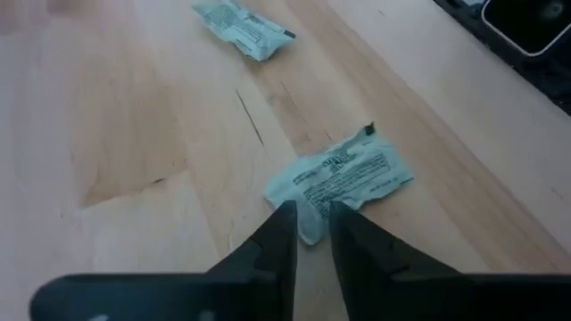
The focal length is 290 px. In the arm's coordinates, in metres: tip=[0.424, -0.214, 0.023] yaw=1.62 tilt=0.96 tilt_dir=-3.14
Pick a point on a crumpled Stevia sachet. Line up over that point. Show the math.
Crumpled Stevia sachet: at (340, 178)
Spot straight below the gripper: (313, 217)
Gap right in the picture ≈ 0.012 m
Gap up in the picture ≈ 0.015 m
Picture right, in the arm's axes = (cos(yaw), sin(yaw)) = (cos(1.62), sin(1.62)) = (-0.049, 0.999)
Picture up, in the arm's axes = (-sin(yaw), cos(yaw)) = (-0.999, -0.049)
Move = gap right * picture right + gap up * picture up = 0.012 * (-0.049, 0.999) + 0.015 * (-0.999, -0.049) = (-0.016, 0.011) m
New position = tip + move = (0.424, -0.214) + (-0.016, 0.011) = (0.408, -0.203) m
Distance to move = sqrt((-0.016)^2 + 0.011^2) = 0.019 m
Already lined up (within 0.02 m)? 0.019 < 0.02, so yes
